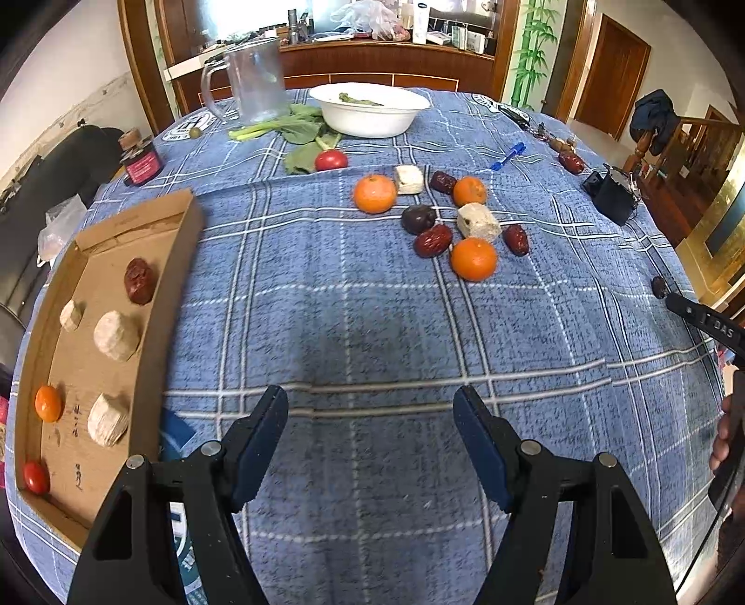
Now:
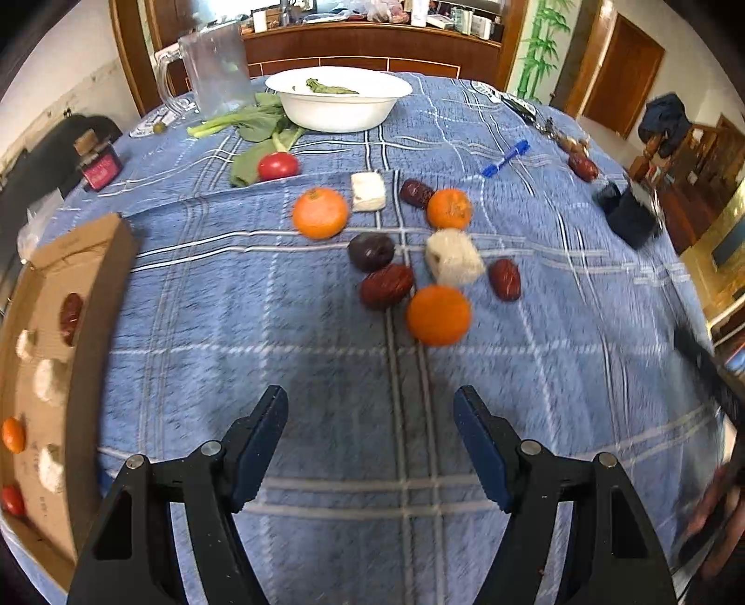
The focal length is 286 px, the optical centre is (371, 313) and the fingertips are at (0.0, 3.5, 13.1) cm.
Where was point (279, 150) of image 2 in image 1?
[326, 149]
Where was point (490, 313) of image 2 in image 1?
[508, 262]
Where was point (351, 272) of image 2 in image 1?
[405, 234]
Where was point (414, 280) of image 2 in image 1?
[452, 238]
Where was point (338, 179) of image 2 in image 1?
[382, 171]
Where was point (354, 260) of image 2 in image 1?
[406, 226]
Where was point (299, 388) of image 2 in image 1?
[376, 312]
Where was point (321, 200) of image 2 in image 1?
[378, 182]
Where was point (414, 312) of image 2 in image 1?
[456, 257]
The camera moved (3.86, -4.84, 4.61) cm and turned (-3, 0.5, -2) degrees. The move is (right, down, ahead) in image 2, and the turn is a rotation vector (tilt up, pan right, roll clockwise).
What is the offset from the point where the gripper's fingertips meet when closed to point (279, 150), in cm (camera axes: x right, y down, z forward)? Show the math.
Match in image 1: (326, 149)
Lens distortion: too large to triangulate
Depth by eye: about 22.4 cm
Right of the camera: about -8.5 cm
Down from the camera: about -15.1 cm
Offset = (right, down, depth) - fingertips = (-8.5, -15.1, 22.4) - (0.0, 3.5, 13.1) = (-8.5, -18.6, 9.3) cm
Between the fingers? no
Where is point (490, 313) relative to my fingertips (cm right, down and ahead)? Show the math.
Match in image 1: (508, 262)
Lens distortion: too large to triangulate
Depth by eye: about 16.2 cm
Right of the camera: about 7.2 cm
Down from the camera: about 0.0 cm
Offset = (right, down, depth) - fingertips = (7.2, 0.0, 16.2) - (0.0, 3.5, 13.1) = (7.2, -3.5, 3.1) cm
Between the fingers? no
